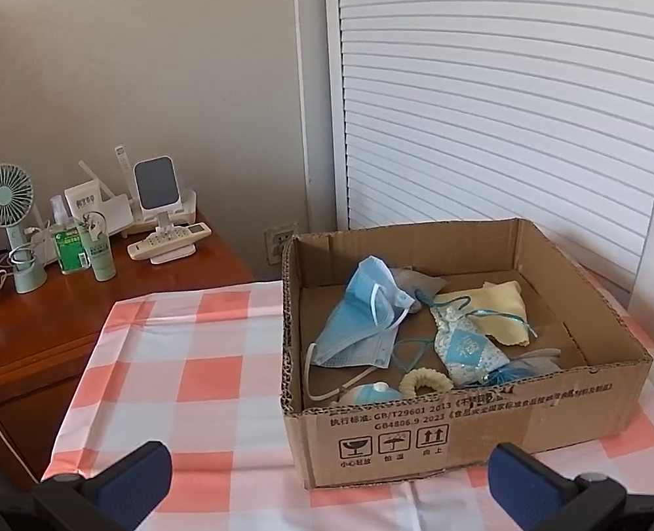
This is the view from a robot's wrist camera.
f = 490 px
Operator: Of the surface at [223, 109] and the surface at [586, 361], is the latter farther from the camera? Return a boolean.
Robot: False
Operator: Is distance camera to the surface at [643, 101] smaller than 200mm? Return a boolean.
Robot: False
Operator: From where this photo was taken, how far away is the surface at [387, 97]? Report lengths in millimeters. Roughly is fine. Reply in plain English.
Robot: Close to 870mm.
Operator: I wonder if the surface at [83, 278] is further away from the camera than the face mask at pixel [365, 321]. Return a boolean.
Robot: True
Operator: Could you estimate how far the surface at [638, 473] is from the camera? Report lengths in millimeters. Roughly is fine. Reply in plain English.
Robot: Roughly 281mm from the viewpoint.
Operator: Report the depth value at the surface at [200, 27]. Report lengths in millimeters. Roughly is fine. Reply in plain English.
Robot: About 880mm.
